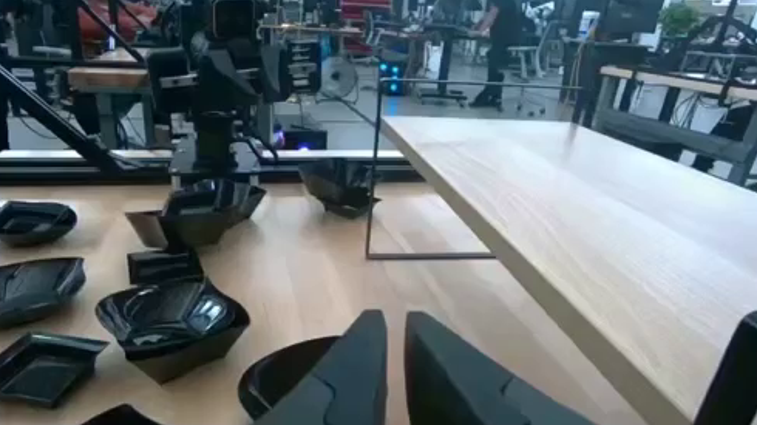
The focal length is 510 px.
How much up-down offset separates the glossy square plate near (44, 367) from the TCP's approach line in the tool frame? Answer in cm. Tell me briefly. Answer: Around 11.9 cm down, I think.
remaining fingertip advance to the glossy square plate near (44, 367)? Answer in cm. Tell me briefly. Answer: 17.8 cm forward.
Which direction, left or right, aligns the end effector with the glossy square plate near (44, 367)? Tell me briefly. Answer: Left, as far as I can tell.
